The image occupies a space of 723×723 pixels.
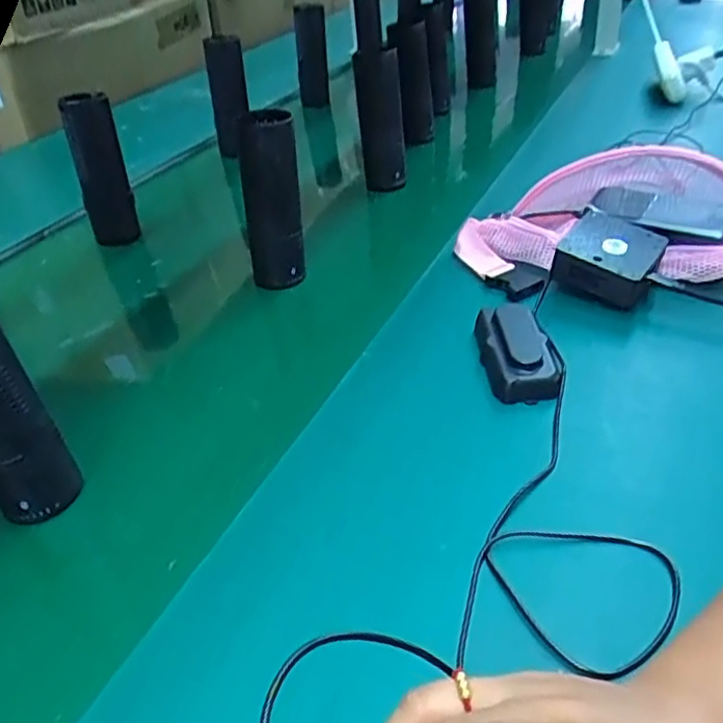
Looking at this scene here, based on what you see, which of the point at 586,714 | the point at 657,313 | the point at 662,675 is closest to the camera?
the point at 586,714

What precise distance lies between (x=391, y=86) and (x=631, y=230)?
34.6 cm

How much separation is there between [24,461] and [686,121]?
2.960 ft

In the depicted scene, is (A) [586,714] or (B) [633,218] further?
(B) [633,218]

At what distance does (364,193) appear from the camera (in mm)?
824

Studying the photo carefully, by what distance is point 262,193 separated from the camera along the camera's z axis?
24.36 inches

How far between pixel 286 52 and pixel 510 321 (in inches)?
35.26

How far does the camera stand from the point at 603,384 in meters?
0.504

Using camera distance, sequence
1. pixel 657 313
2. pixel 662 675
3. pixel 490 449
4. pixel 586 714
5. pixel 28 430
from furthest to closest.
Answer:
1. pixel 657 313
2. pixel 490 449
3. pixel 28 430
4. pixel 662 675
5. pixel 586 714

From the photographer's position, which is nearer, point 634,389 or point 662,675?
point 662,675

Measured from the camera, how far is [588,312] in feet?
1.871

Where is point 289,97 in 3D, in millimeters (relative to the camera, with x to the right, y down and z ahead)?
(-131, -478, 1183)

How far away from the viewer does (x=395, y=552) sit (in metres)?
0.439

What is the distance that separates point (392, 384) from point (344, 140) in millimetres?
977

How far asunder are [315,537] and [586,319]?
30.1 centimetres

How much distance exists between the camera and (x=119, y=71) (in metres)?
1.260

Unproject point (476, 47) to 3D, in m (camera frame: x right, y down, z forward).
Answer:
(0.185, -0.505, 1.052)

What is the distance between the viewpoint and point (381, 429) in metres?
0.484

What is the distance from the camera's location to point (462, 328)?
0.553m

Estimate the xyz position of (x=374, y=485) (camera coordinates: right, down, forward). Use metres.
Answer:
(0.009, 0.087, 0.459)

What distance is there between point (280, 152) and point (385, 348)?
8.50 inches

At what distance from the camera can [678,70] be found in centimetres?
90.2

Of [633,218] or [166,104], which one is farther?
[166,104]
